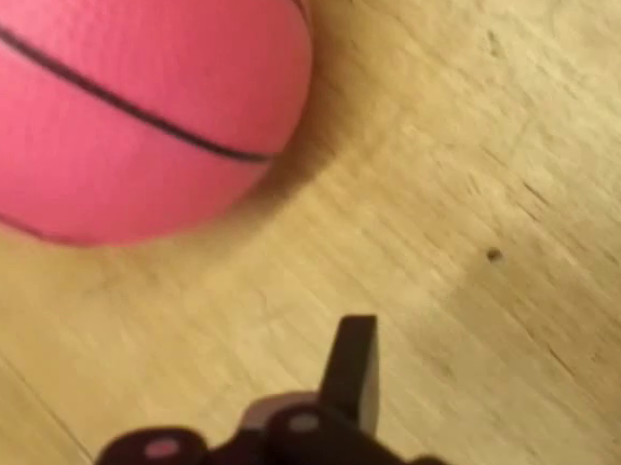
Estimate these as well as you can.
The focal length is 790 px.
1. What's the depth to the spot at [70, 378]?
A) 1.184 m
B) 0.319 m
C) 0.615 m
B
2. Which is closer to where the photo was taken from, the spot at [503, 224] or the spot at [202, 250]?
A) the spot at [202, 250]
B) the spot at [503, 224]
B
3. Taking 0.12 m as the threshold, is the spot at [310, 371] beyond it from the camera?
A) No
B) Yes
B
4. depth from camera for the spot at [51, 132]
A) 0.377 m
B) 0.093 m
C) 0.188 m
C
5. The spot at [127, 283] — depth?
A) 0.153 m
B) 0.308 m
B
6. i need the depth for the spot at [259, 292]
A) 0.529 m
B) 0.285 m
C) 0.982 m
B
